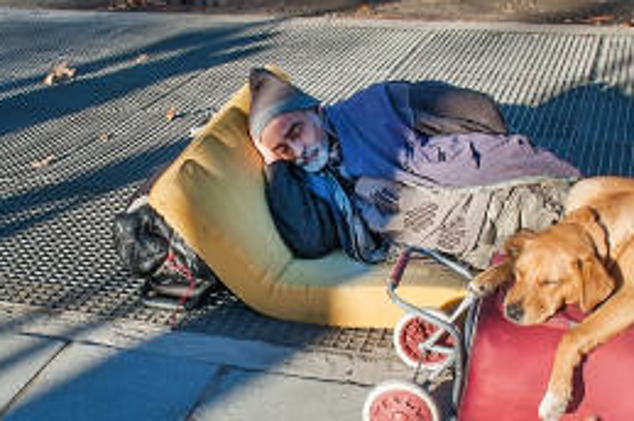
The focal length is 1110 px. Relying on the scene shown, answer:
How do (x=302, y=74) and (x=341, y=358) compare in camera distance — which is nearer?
(x=341, y=358)

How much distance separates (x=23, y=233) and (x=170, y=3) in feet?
21.2

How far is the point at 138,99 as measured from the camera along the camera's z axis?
324 inches

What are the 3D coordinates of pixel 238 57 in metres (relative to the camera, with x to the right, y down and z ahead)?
(-0.66, -1.27, 9.33)

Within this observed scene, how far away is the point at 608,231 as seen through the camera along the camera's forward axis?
373cm

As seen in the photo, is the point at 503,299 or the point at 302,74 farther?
the point at 302,74

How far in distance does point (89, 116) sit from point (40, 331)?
3.40 m

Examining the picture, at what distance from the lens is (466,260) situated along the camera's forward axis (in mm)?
4899

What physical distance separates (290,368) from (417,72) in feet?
15.1

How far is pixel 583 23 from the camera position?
10343 mm

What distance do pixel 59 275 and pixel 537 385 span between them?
2.52 meters

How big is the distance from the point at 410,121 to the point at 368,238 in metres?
0.64

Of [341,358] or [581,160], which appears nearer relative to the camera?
[341,358]

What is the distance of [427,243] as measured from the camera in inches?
195

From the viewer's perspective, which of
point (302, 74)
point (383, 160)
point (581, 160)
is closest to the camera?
point (383, 160)

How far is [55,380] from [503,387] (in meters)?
1.75

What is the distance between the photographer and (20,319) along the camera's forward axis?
4.83 metres

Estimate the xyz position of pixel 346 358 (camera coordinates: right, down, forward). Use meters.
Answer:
(0.12, 0.60, 4.48)

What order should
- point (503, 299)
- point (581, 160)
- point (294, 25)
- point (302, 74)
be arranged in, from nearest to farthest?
point (503, 299) < point (581, 160) < point (302, 74) < point (294, 25)

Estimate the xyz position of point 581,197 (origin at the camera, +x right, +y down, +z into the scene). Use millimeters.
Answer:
(925, -44, 3955)

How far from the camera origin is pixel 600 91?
8136 millimetres

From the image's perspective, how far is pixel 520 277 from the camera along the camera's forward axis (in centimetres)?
369

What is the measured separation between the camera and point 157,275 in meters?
4.94
